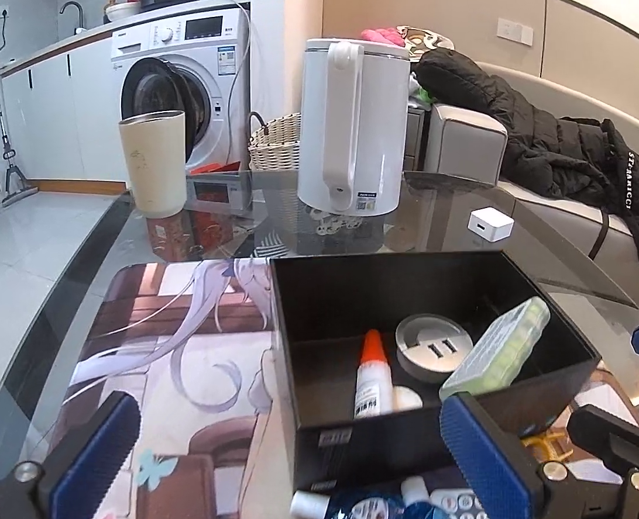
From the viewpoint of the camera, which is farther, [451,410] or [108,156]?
[108,156]

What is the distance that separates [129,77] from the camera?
3.635 feet

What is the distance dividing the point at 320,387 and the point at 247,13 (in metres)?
1.257

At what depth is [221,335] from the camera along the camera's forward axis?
0.255 meters

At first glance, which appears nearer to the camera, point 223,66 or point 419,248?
point 419,248

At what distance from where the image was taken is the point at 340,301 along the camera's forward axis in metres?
0.237

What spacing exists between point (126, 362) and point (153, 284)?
0.317 feet

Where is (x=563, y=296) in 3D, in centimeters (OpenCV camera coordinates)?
(27.4, 3.5, 33.4)

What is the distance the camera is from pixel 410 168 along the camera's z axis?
4.222 ft

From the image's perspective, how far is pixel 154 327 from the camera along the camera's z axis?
0.255 m

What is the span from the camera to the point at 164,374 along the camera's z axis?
217 mm

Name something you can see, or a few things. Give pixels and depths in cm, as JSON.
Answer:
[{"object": "orange cap", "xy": [374, 348], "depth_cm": 22.9}, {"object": "grey round disc", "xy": [434, 349], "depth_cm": 23.0}, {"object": "white kettle", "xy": [352, 130], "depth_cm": 35.4}, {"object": "black open box", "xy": [411, 445], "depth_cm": 14.2}, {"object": "cream cup", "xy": [153, 162], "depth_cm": 38.2}, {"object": "green translucent case", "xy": [498, 355], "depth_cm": 17.2}]

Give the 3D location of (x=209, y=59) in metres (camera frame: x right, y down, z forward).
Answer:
(-0.369, -0.714, 1.082)

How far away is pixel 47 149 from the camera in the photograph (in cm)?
156.6

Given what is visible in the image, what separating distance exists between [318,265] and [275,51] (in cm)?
111.6

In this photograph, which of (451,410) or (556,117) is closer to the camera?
(451,410)

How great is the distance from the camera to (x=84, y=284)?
0.982 ft

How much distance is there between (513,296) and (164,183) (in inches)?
15.32
